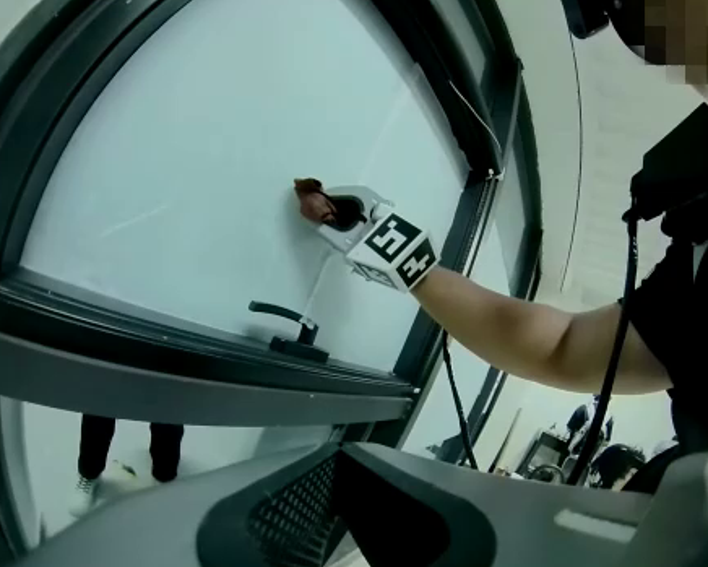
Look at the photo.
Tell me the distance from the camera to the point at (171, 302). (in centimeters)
27.8 centimetres

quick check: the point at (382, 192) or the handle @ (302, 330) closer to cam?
the handle @ (302, 330)

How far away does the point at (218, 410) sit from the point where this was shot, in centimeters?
26.3 centimetres

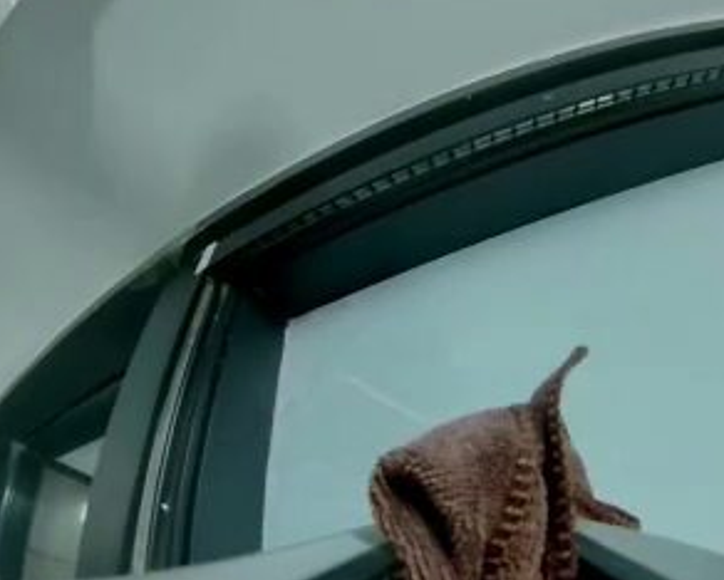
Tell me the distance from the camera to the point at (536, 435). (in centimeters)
8.5 centimetres

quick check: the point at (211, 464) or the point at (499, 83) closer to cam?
the point at (211, 464)

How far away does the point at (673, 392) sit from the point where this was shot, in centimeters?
14.3 centimetres

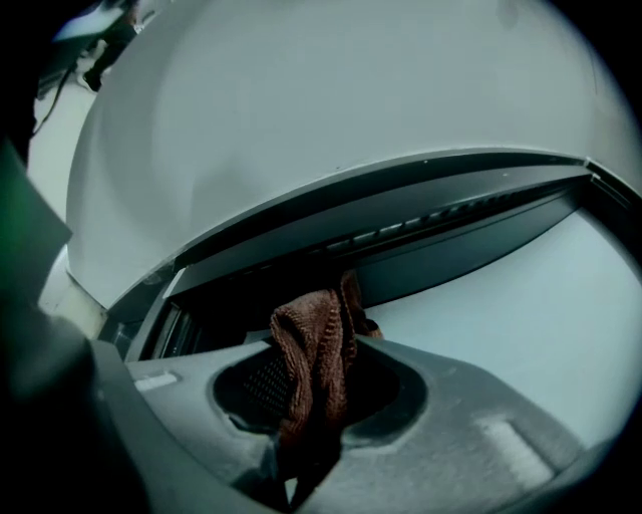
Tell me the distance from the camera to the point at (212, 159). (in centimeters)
12.1 centimetres

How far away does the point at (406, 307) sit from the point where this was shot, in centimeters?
12.0 centimetres

